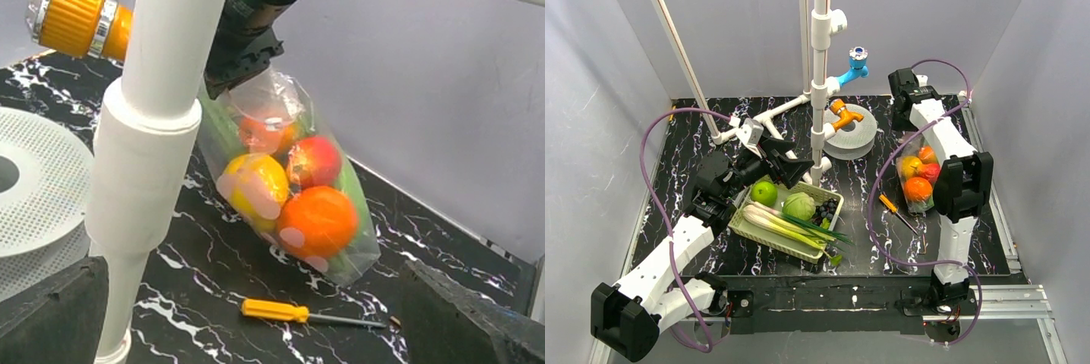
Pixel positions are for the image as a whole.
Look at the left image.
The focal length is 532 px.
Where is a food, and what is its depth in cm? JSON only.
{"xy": [319, 222], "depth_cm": 51.7}
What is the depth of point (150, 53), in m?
0.16
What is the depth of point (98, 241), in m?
0.21
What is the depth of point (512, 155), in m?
0.71
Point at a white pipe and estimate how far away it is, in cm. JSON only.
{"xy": [158, 93], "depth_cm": 16.5}
